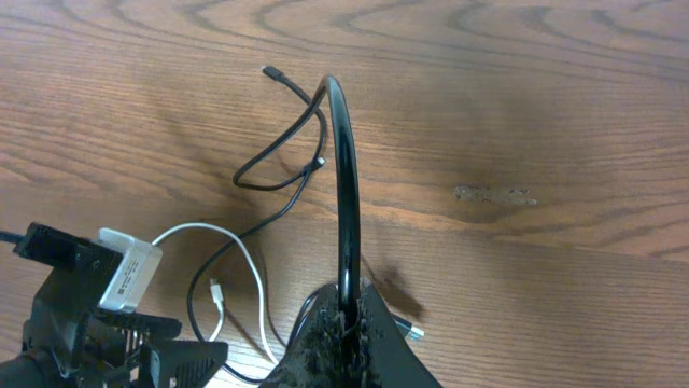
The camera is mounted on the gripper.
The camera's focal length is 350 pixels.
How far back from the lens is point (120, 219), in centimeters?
Point (120, 219) sits about 37.7 cm away.

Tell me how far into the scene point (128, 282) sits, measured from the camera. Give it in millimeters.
207 mm, roughly.

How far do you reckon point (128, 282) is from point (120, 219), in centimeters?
It comes to 20.6 cm.

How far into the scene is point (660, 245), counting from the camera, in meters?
0.333 m.

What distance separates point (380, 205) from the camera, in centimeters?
Roughly 36.3 cm from the viewpoint.

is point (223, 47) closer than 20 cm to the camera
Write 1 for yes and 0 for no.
0

